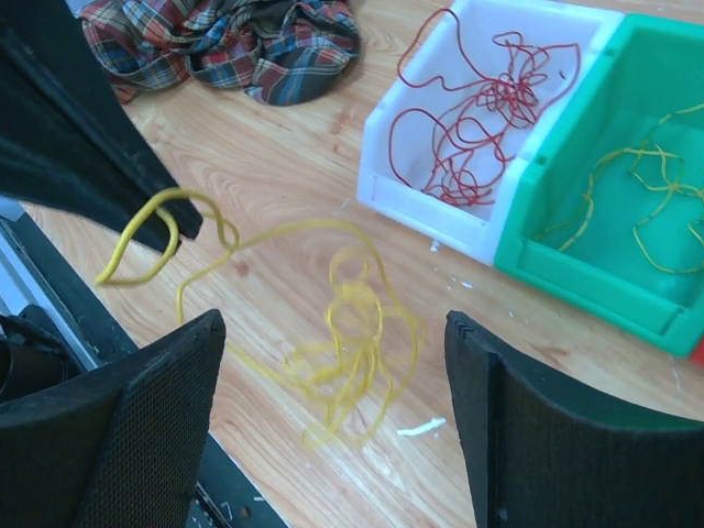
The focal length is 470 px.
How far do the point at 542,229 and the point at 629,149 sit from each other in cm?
9.1

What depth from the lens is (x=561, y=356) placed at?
31.0cm

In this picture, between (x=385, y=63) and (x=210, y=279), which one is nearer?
(x=210, y=279)

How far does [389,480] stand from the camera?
12.40 inches

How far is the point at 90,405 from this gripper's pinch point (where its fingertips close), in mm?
82

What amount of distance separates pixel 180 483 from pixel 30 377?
0.36 meters

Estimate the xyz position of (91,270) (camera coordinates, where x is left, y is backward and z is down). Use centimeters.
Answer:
(27.1, -49.1, 0.6)

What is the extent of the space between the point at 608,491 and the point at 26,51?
124mm

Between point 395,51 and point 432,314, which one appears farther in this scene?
point 395,51

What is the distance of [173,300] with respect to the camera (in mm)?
440

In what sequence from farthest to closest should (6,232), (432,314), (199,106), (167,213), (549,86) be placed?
(6,232), (199,106), (549,86), (432,314), (167,213)

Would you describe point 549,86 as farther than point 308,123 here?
No

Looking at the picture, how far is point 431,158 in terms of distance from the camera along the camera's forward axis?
40.3cm

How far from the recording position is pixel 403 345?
1.146 ft

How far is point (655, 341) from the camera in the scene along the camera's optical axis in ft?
0.88

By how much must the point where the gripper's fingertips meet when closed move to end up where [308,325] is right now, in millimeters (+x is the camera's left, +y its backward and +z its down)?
(30, -233, 30)

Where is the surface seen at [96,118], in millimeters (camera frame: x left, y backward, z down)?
(59, -108, -33)

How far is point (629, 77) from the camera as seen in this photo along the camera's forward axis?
1.075ft

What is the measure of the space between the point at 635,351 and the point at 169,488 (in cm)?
29.2

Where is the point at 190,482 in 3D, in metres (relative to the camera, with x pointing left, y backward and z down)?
(0.040, -0.118, 0.055)

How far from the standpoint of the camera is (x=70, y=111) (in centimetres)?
10.4

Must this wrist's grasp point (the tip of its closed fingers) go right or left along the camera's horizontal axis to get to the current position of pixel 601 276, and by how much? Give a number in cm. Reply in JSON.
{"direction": "right", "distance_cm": 15.3}

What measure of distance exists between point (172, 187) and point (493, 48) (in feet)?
1.08

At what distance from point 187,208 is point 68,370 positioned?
38.4cm

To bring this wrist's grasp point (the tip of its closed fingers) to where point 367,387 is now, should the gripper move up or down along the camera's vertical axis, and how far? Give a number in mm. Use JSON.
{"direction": "down", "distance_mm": 71}

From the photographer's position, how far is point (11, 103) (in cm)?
9.5

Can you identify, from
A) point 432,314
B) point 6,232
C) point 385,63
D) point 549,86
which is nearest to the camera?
point 432,314
